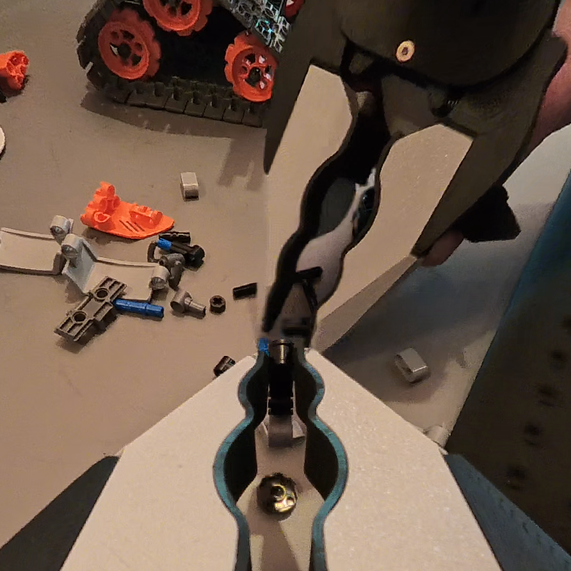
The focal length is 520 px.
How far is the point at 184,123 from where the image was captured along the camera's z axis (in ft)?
1.153

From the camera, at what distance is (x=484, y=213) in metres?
0.211

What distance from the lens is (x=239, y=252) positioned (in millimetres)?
277

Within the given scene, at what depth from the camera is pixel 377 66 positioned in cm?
20.3

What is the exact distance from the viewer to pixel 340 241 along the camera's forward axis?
28.6cm

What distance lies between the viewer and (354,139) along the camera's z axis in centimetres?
20.7

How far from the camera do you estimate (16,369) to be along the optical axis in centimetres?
21.6

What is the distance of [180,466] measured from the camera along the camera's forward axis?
0.087 metres

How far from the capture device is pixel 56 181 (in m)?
0.302
